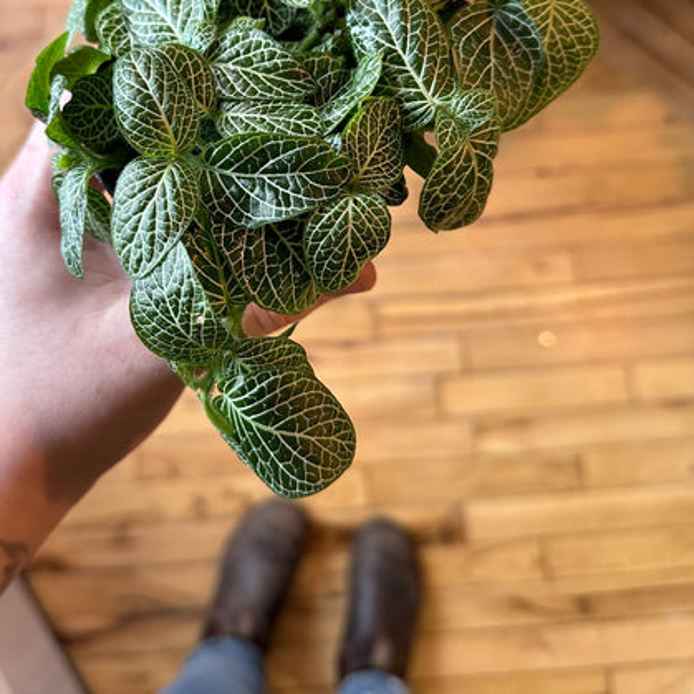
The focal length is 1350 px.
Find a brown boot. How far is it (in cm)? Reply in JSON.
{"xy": [381, 600], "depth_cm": 181.7}
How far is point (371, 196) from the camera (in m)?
1.028
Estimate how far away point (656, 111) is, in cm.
203.9
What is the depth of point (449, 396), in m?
1.939
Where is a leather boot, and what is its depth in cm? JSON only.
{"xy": [257, 572], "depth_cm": 184.7}
